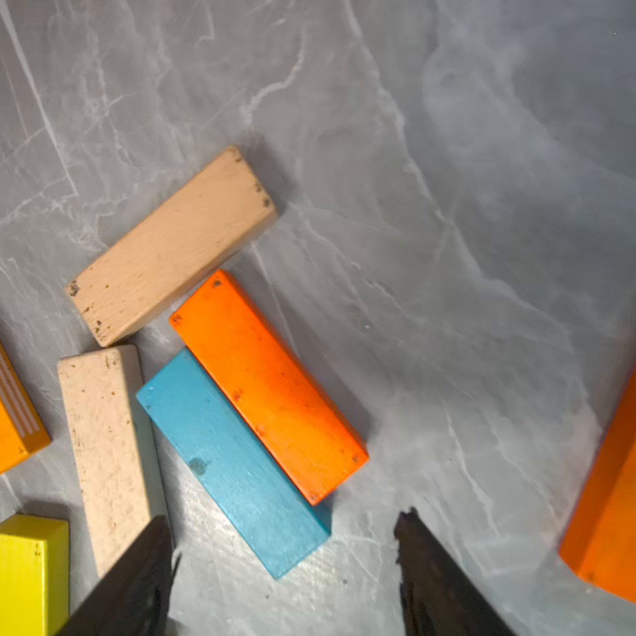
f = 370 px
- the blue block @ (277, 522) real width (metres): 0.029
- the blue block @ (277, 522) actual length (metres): 0.090
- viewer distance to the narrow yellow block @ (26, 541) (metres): 0.163
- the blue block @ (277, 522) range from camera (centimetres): 14.8
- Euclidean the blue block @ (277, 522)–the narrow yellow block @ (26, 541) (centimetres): 11.2
